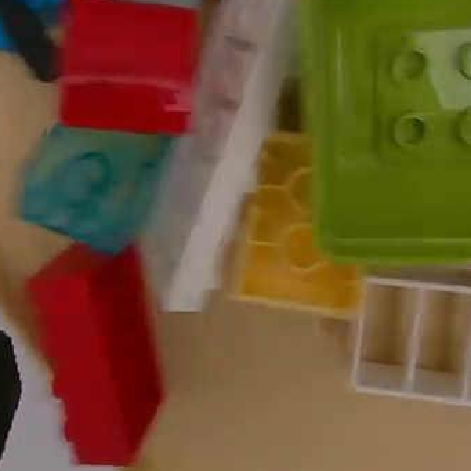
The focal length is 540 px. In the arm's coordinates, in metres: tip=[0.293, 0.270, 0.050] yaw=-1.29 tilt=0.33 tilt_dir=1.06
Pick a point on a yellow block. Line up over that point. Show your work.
Yellow block: at (287, 256)
Spot straight below the gripper: (302, 258)
Gap right in the image ≈ -0.004 m
Gap up in the image ≈ 0.000 m
Image right, in the arm's axes = (cos(yaw), sin(yaw)) = (cos(-1.29), sin(-1.29)) = (0.277, -0.961)
Image up, in the arm's axes = (-sin(yaw), cos(yaw)) = (0.961, 0.277)
Move = gap right × image right + gap up × image up = -0.004 × (0.277, -0.961) + 0.000 × (0.961, 0.277) = (-0.001, 0.004) m
Goal = tip + move = (0.293, 0.270) + (-0.001, 0.004) = (0.292, 0.274) m
Length of the move = √((-0.001)² + 0.004²) = 0.004 m
Already lined up (within 0.02 m)? 0.004 < 0.02, so yes
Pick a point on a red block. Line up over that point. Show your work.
Red block: at (101, 359)
Spot straight below the gripper: (302, 258)
Gap right in the image ≈ -0.058 m
Gap up in the image ≈ -0.035 m
Image right, in the arm's axes = (cos(yaw), sin(yaw)) = (cos(-1.29), sin(-1.29)) = (0.277, -0.961)
Image up, in the arm's axes = (-sin(yaw), cos(yaw)) = (0.961, 0.277)
Move = gap right × image right + gap up × image up = -0.058 × (0.277, -0.961) + (-0.035) × (0.961, 0.277) = (-0.050, 0.046) m
Goal = tip + move = (0.293, 0.270) + (-0.050, 0.046) = (0.243, 0.316) m
Length of the move = √((-0.050)² + 0.046²) = 0.068 m
Already lined up (within 0.02 m)? 0.068 ≥ 0.02, so no
